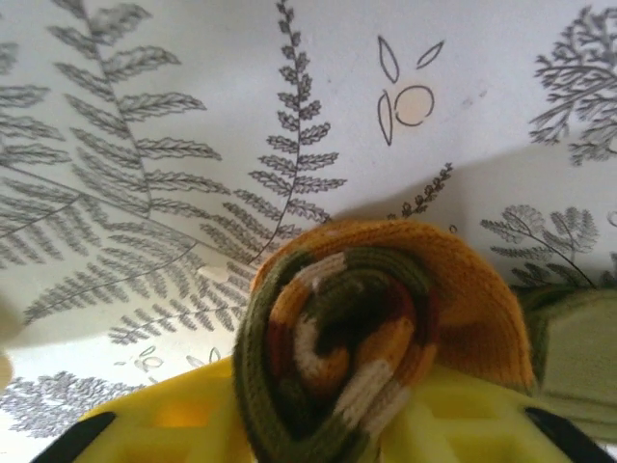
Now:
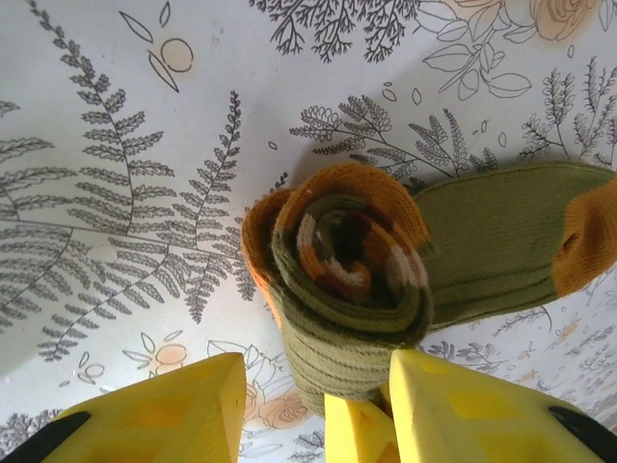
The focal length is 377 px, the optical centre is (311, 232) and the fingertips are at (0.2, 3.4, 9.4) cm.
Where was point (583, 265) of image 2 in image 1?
out of view
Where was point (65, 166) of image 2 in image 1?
[221, 182]
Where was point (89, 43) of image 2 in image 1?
[321, 62]
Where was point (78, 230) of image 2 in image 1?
[202, 245]
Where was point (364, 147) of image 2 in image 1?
[548, 260]
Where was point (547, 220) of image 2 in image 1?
out of view
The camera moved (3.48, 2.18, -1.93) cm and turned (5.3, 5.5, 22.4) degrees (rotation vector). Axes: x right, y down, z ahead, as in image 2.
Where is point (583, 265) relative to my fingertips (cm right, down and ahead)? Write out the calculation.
Match in image 1: out of view, so can't triangulate
Depth ≈ 17.9 cm
Right of the camera ≈ 13.1 cm
Down from the camera ≈ 1.6 cm
Offset = (right, down, depth) - fingertips = (13.1, 1.6, 17.9) - (0.2, 3.4, 9.4) = (12.9, -1.8, 8.5) cm
Between the fingers? no
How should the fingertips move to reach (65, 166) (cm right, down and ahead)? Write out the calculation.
Match in image 1: (221, 182)
Lens distortion: small
With the camera's turn undone = (221, 182) rotated by (-5.3, -5.5, -22.4) degrees = (177, 261)
Shift in x = 177 - 65 = 112 px
Pixels from centre = 177 - 311 = -134 px
Depth = (focal length * move right - pixels from centre * move ahead) / shift = (377 * 3.48 - (-134) * (-1.93)) / 112 = (1311.96 - 258.62) / 112 = 1053.34 / 112 = 9.4 cm
Right of the camera = (x - centre x) * depth / focal length = (65 - 311) * 9.4 / 377 = -6.1 cm
Down from the camera = (y - centre y) * depth / focal length = (166 - 232) * 9.4 / 377 = -1.6 cm
Offset = (right, down, depth) - fingertips = (-6.1, -1.6, 9.4) - (0.2, 3.4, 9.4) = (-6.3, -5.0, 0.0) cm
Between the fingers? no
